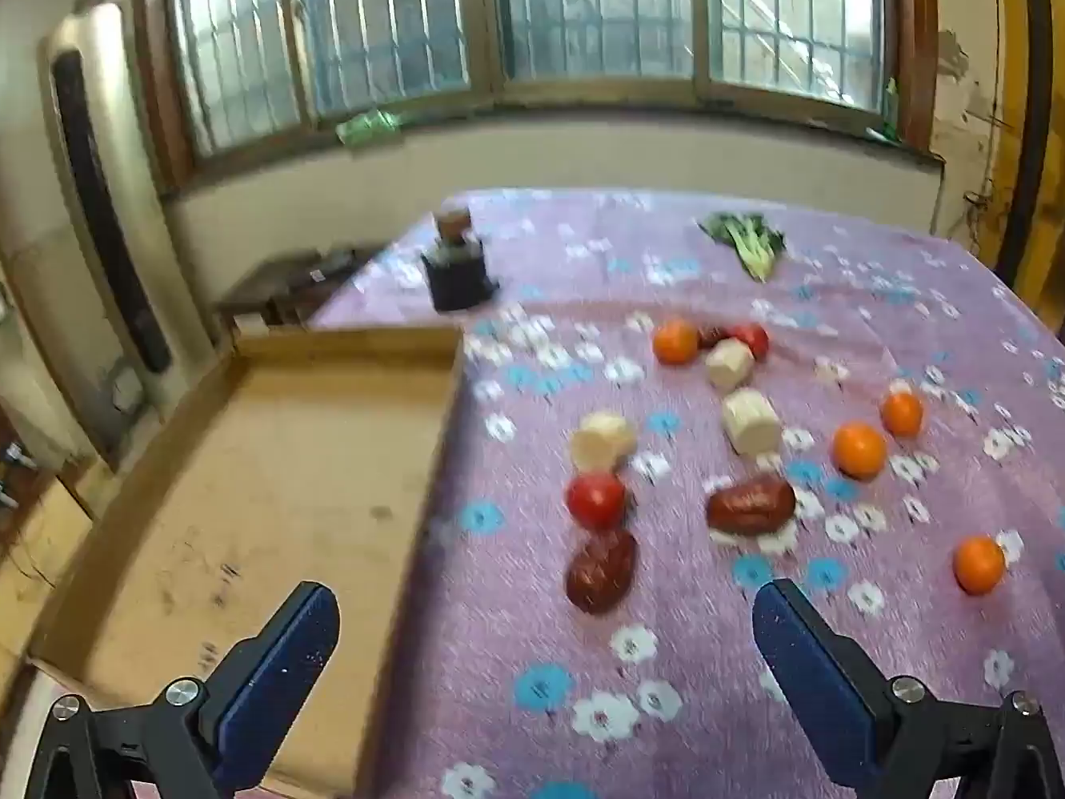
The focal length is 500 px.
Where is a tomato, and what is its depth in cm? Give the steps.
Location: (593, 496)
Endpoints: (565, 501), (626, 501)
Size in the image = 626 - 565 = 61 px
Physical size ~ 3.3 cm
Distance = focal length * physical size / size in the image = 500 * 3.3 / 61 = 27.0 cm
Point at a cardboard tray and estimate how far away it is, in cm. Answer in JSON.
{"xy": [295, 463], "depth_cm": 28.9}
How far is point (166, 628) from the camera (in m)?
0.18
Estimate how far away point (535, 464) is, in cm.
31.7
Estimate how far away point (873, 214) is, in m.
1.13
